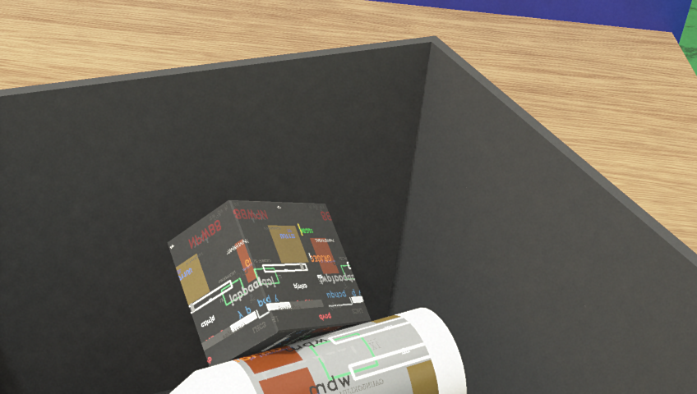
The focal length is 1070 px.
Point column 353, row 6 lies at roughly one hundred eighteen centimetres from the camera.
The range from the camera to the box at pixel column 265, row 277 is forty-nine centimetres.
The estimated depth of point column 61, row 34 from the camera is one hundred five centimetres.
